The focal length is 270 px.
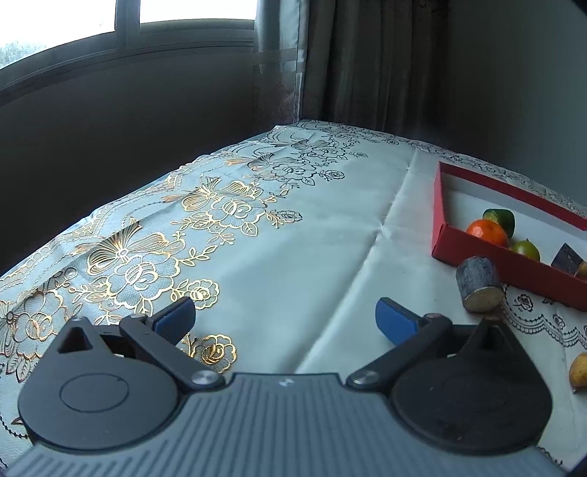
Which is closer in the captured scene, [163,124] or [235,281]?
[235,281]

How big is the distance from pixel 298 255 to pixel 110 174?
651 mm

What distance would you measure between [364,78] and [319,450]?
0.857m

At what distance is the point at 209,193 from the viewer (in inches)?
11.66

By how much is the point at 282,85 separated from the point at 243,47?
0.182m

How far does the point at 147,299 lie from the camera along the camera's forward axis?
0.539ft

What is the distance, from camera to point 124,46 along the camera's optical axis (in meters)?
0.483

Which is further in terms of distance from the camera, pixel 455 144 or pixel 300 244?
pixel 455 144

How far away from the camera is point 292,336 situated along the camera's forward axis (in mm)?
151

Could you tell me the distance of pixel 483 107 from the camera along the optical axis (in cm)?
87.0

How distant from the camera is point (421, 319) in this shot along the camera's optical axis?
0.098m

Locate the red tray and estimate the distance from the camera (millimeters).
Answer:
[473,246], 184 millimeters

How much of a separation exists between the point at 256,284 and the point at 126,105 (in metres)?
0.654

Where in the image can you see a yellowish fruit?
[580, 371]

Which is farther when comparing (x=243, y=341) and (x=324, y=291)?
(x=324, y=291)

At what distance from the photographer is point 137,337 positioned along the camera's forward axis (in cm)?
7.8

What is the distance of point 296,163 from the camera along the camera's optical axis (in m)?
0.374

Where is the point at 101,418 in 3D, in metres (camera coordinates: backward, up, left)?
(-0.038, -0.040, 0.040)

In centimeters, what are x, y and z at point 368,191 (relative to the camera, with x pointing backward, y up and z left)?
(-31.0, 5.0, -9.6)
